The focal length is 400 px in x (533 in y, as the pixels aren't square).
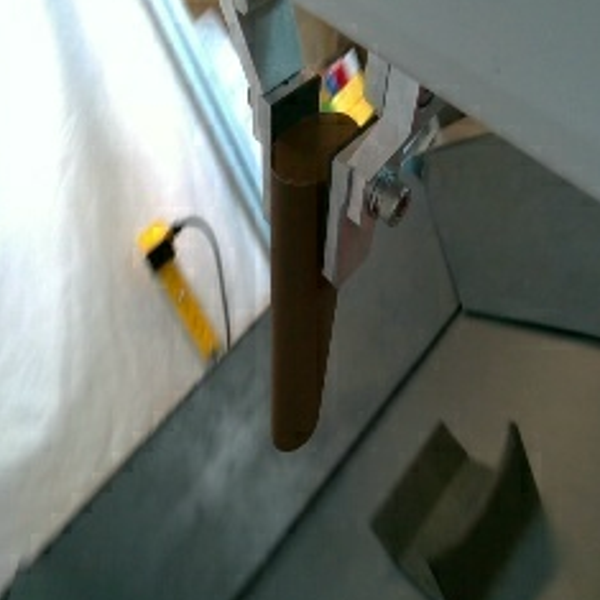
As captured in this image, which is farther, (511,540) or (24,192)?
(24,192)

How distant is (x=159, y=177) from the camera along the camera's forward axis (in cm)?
62.9

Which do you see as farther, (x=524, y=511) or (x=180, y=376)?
(x=180, y=376)

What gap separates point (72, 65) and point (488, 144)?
0.618 metres

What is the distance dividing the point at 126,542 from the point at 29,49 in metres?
0.518

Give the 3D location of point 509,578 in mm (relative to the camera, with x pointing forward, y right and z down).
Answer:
(343, 181, 180)

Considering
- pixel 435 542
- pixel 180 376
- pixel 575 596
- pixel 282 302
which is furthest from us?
pixel 180 376

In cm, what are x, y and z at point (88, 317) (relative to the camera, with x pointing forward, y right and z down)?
(58.3, -31.6, 2.0)

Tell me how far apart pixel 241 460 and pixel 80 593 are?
226 mm

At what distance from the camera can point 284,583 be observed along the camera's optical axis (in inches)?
18.37

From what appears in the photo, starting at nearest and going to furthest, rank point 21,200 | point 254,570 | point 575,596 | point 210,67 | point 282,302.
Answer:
1. point 282,302
2. point 575,596
3. point 254,570
4. point 21,200
5. point 210,67

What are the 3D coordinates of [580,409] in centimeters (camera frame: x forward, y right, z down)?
(41.2, 28.7, 8.4)

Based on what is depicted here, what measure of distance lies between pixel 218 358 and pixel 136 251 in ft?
0.597

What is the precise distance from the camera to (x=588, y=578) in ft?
1.033

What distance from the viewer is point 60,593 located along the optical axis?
45.6 centimetres

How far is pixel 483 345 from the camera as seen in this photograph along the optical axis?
0.550 m

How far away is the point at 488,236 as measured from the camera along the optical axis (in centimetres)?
59.3

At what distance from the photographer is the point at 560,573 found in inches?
12.86

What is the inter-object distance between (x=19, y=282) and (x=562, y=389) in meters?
0.690

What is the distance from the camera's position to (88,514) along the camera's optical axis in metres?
0.520

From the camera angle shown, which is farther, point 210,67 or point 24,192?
point 210,67

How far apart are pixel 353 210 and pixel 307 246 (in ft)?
0.078

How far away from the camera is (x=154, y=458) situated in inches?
21.54
